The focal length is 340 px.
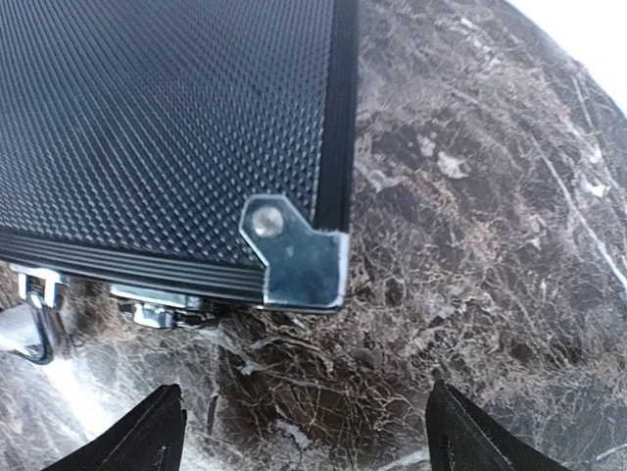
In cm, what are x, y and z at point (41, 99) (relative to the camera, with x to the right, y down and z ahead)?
(-7.4, -3.8, 6.9)

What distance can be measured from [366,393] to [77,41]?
157 millimetres

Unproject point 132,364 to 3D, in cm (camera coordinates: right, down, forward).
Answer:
(-6.8, 5.1, 11.4)

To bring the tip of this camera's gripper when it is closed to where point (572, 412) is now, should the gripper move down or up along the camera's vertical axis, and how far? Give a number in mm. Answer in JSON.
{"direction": "down", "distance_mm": 40}

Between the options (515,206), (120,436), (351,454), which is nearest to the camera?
(120,436)

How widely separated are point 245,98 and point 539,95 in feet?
0.61

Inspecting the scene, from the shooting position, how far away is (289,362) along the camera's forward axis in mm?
119

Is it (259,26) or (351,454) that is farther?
(351,454)

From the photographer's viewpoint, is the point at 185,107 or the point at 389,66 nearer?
the point at 185,107

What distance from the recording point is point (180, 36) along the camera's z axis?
0.07 meters

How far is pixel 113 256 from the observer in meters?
0.06

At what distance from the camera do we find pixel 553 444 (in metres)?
0.12

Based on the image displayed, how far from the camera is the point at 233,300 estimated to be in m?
0.06

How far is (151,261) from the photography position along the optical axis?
0.06 meters

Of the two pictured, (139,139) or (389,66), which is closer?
(139,139)

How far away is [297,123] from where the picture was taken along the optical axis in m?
0.07

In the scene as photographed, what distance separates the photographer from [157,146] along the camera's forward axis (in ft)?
0.22

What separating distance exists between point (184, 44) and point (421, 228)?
110 millimetres

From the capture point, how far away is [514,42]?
0.546ft

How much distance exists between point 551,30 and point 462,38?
0.353ft

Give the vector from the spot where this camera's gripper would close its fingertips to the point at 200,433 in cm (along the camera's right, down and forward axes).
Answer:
(-4.1, 2.4, 1.7)

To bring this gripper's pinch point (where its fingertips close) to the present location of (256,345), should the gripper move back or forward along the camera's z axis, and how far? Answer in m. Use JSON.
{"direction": "forward", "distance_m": 0.026}

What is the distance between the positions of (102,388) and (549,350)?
0.659 ft

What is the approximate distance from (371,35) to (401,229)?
0.348 feet

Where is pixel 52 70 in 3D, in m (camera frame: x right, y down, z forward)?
(-0.074, -0.049, 0.071)

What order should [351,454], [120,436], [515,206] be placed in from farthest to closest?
[515,206]
[351,454]
[120,436]

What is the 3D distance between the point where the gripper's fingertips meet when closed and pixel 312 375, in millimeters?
25
